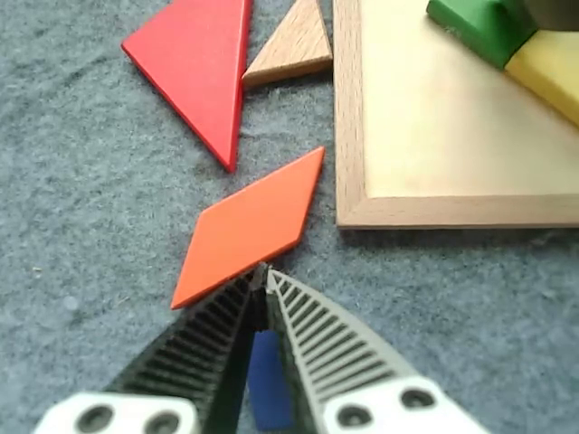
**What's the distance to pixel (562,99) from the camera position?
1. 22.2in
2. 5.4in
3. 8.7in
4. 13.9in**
2. 5.4in

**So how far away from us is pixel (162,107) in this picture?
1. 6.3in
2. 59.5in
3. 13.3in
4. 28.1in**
1. 6.3in

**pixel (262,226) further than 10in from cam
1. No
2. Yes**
1. No

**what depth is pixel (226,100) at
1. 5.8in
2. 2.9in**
1. 5.8in

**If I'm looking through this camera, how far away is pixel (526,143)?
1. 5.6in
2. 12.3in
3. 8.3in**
1. 5.6in

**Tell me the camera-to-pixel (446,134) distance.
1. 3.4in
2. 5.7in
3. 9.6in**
2. 5.7in

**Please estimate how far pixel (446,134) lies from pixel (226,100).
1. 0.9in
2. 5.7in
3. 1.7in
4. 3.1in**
4. 3.1in

